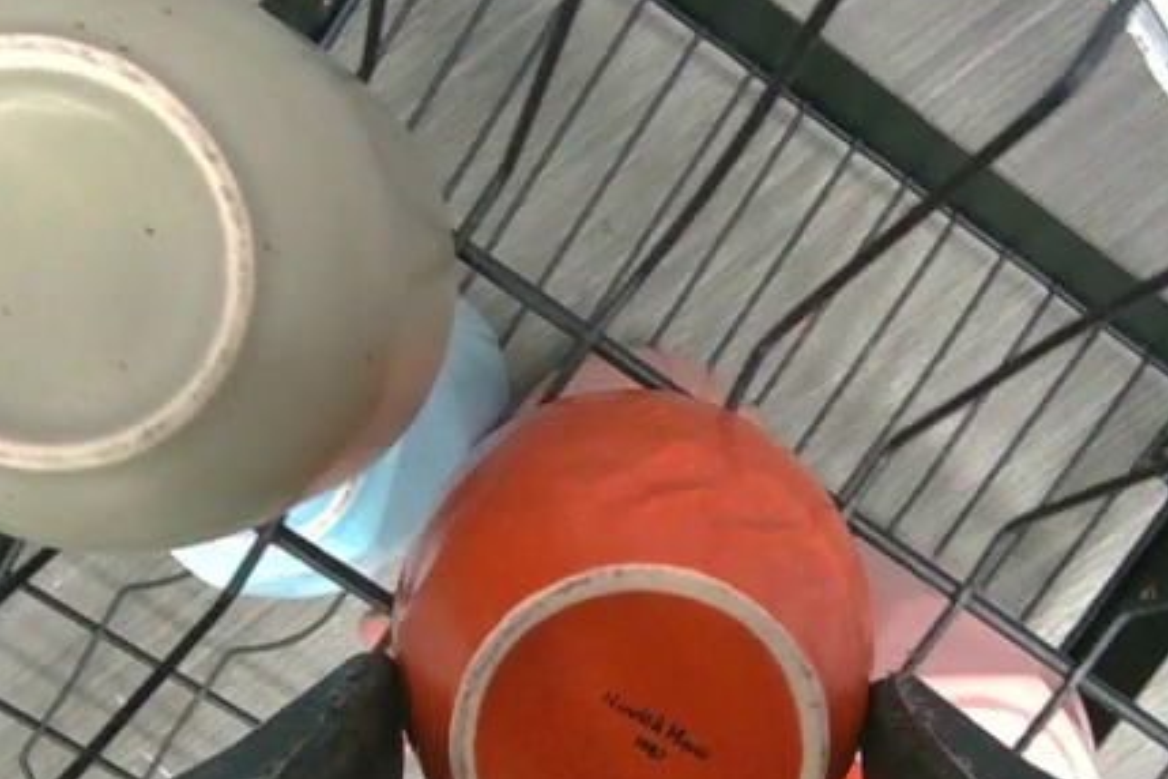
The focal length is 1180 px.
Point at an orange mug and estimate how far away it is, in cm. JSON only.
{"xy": [635, 600], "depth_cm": 12.2}
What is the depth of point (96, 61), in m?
0.106
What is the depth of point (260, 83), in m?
0.113
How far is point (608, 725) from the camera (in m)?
0.124
